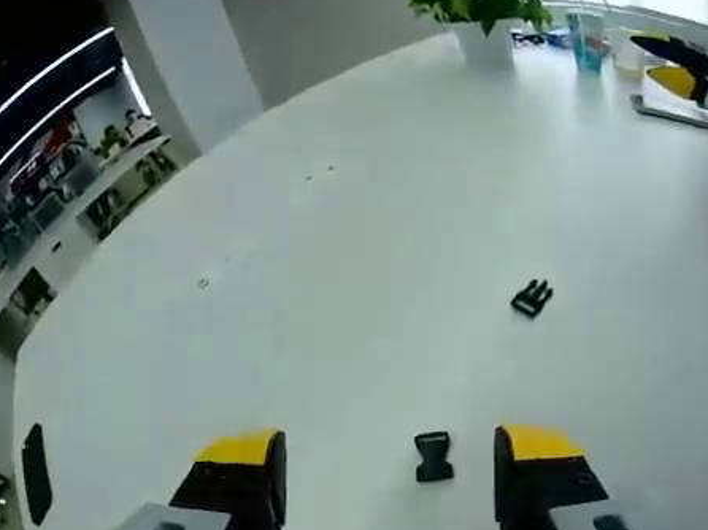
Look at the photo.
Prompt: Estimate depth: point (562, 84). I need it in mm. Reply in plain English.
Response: It's 489 millimeters away.

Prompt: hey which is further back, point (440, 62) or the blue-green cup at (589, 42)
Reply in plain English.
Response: Point (440, 62), I'd say.

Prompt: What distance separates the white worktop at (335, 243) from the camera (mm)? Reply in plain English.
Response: About 328 millimeters.

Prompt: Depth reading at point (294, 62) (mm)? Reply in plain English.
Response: I'd estimate 2306 millimeters.

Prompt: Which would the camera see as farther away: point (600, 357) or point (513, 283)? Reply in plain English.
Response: Point (513, 283) is the more distant one.

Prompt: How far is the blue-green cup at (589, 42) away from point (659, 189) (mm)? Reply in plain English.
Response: roughly 499 millimeters

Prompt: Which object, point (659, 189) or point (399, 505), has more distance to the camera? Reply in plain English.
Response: Probably point (659, 189).

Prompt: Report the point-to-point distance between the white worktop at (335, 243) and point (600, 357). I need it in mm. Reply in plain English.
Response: About 250 millimeters, straight-line.

